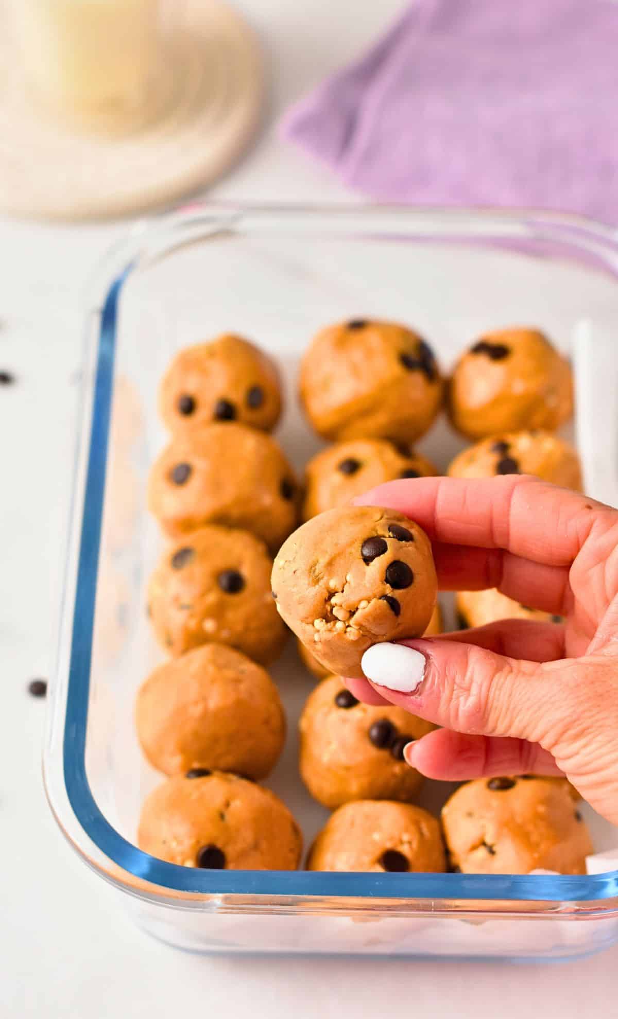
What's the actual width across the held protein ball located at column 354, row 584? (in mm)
35 mm
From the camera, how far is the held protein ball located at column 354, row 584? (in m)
0.342 m
